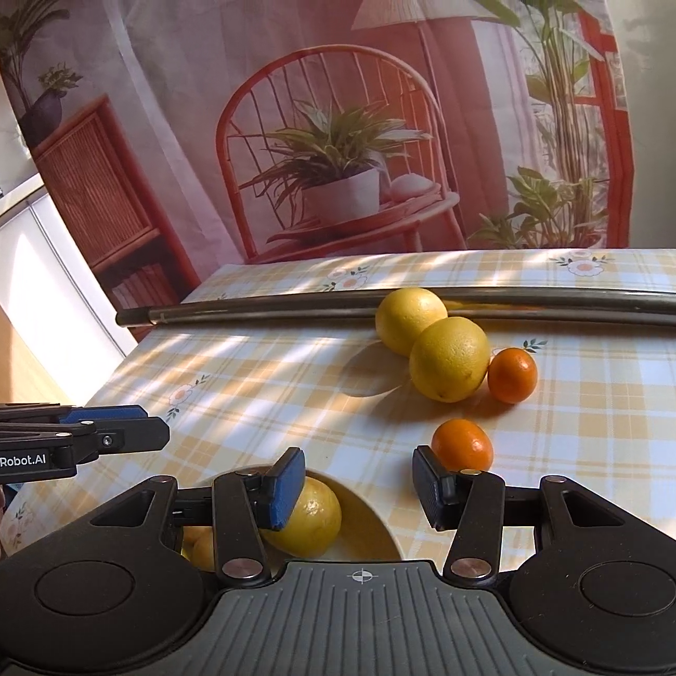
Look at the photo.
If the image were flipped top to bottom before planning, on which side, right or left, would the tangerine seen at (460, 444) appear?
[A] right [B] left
A
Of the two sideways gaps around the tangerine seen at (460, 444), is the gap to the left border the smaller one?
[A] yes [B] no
B
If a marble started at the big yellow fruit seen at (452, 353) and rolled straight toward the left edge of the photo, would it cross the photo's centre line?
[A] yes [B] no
A
